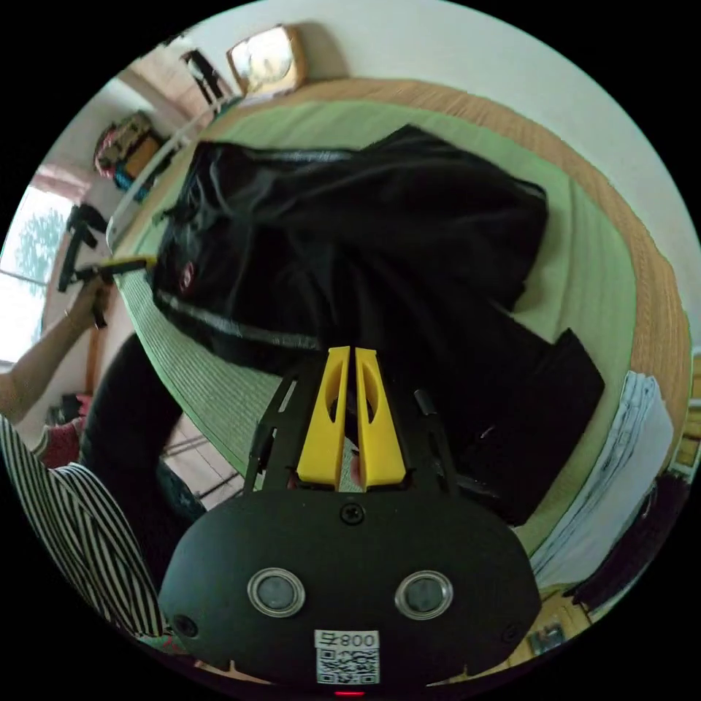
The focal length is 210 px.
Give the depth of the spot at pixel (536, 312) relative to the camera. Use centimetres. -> 15.2
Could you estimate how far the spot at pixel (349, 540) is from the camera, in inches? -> 1.5
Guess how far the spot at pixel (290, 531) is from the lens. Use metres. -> 0.040
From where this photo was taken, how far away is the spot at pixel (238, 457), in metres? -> 0.198
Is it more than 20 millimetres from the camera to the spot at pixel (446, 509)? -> yep
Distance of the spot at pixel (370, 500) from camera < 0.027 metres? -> nope
